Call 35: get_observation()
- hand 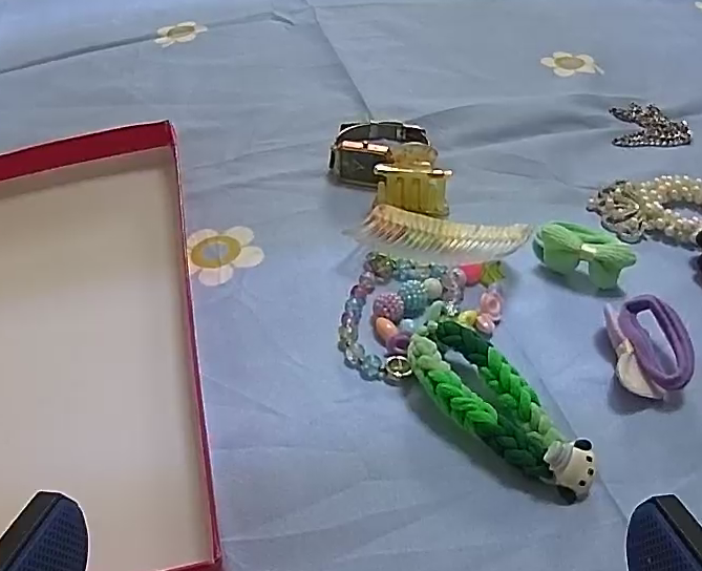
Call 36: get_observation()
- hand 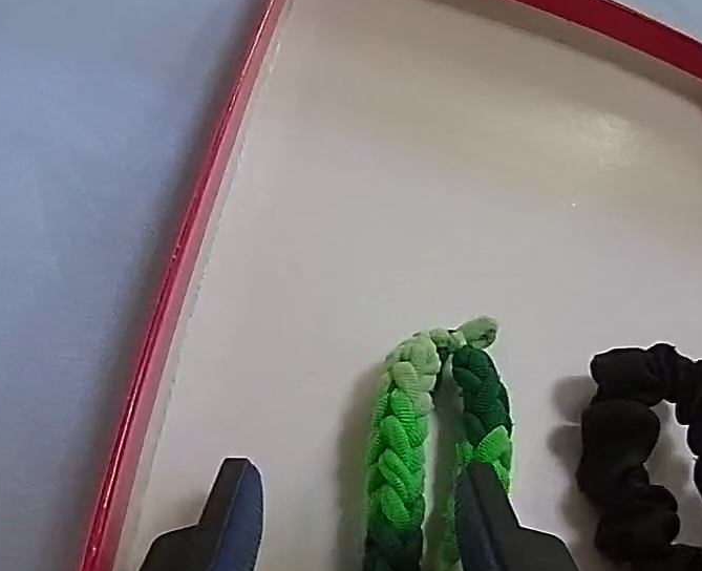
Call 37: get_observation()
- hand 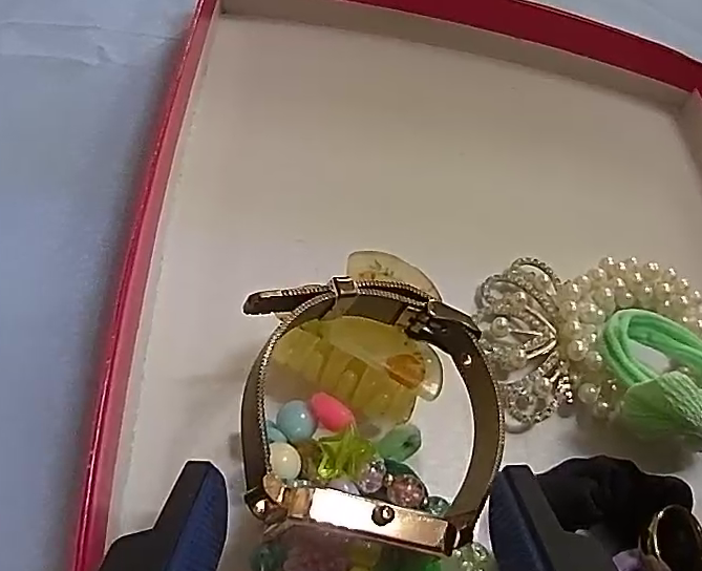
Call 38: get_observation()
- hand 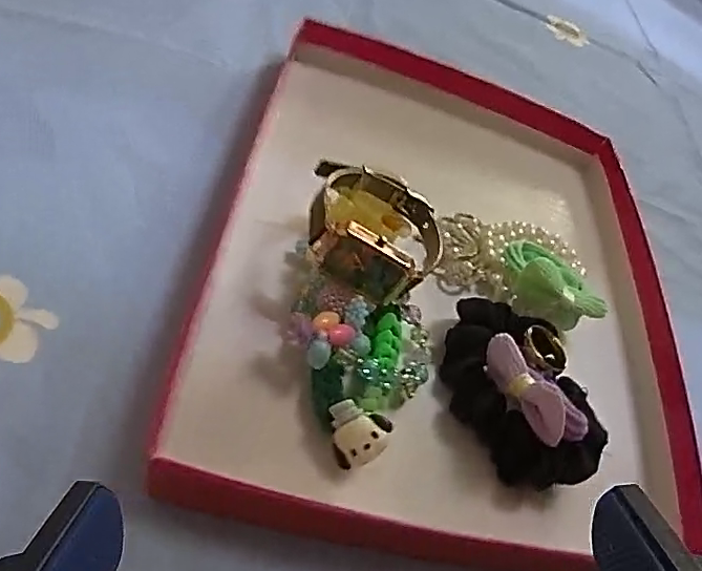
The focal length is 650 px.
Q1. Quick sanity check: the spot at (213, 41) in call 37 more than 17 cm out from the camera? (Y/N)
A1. Y

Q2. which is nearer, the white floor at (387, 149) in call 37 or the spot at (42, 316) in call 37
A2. The spot at (42, 316) in call 37 is closest.

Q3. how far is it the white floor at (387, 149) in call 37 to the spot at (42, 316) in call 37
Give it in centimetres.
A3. Best guess: 11.8 cm.

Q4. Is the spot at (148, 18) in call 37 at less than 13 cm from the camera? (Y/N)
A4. N

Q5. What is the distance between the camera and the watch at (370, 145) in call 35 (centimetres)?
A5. Its depth is about 36.2 cm.

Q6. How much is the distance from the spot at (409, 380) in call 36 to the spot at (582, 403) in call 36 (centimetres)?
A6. The distance is about 5.8 cm.

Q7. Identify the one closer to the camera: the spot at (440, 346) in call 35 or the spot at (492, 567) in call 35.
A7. The spot at (492, 567) in call 35 is nearer the lens.

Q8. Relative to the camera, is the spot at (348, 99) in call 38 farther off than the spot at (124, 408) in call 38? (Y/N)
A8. Y

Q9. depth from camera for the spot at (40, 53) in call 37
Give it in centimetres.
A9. Approximately 20.0 cm.

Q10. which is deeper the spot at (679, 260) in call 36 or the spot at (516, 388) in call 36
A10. That would be the spot at (679, 260) in call 36.

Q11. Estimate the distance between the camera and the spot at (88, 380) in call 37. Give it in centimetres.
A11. It's 15.2 cm away.

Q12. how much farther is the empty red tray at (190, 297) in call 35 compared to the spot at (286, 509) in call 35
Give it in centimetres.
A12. It's 5.9 cm deeper.

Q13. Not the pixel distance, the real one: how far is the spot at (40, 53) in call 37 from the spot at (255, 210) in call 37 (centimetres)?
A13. Around 10.2 cm.

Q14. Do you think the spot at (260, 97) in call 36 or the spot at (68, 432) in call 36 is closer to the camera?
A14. That's the spot at (68, 432) in call 36.

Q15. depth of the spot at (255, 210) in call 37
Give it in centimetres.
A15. Estimated at 18.8 cm.

